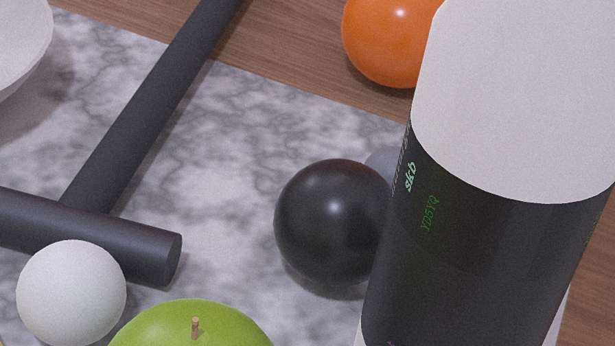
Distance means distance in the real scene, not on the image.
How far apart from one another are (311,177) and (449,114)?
14.8 centimetres

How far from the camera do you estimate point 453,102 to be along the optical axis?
0.29 metres

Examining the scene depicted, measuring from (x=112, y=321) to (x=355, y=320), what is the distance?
0.390 ft

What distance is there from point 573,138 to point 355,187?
159mm

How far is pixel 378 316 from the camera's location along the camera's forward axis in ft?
1.19

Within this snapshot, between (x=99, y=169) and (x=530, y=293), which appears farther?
(x=99, y=169)

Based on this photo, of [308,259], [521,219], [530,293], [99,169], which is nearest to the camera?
[521,219]

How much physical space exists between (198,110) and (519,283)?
28.9cm

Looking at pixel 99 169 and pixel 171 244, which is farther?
pixel 99 169

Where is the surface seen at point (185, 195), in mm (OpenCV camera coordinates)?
(-67, 12, 497)

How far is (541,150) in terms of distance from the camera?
279mm

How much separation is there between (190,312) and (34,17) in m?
0.28

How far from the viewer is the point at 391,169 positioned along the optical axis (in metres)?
0.48

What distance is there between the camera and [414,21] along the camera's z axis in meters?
0.55

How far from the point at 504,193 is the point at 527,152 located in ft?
0.06

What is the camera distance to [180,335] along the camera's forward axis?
0.34m

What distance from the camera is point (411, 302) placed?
34.0cm

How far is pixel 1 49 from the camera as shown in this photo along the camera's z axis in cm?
56.1

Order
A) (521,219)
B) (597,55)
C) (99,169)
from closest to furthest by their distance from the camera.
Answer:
(597,55) → (521,219) → (99,169)

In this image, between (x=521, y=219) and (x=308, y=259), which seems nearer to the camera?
(x=521, y=219)

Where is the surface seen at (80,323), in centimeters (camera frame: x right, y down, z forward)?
(-9.6, 6.4, 38.3)

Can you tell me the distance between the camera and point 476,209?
0.30 metres

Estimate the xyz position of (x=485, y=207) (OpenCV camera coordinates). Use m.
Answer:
(0.059, 0.011, 0.298)
